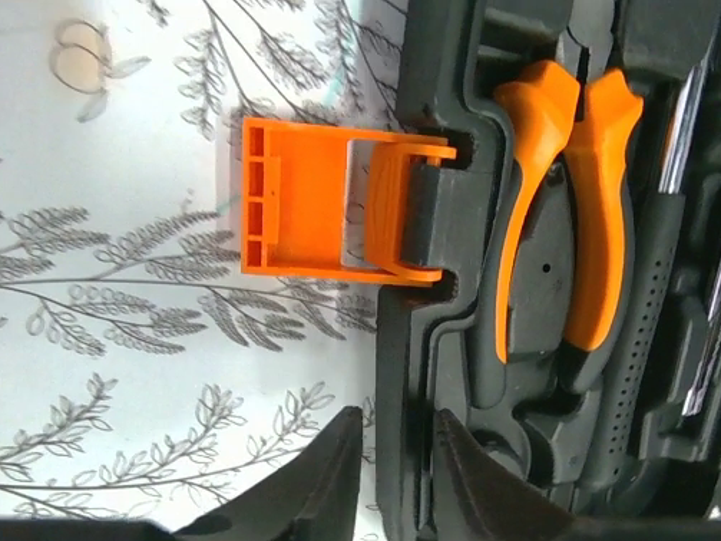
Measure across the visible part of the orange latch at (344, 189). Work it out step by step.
Physical span ≈ 3.5 cm
Endpoints: (337, 278), (350, 128)
Apparent span = √((350 − 337)² + (278 − 128)²) = 151 px
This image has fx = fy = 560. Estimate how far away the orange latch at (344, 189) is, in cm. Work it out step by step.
Depth = focal length × physical span / apparent span = 560 × 3.5 / 151 = 13.0 cm
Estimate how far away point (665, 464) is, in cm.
20.8
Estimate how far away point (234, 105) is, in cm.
13.0
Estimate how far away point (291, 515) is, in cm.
7.9
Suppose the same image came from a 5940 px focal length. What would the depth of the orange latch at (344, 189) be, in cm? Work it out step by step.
Depth = focal length × physical span / apparent span = 5940 × 3.5 / 151 = 137.7 cm
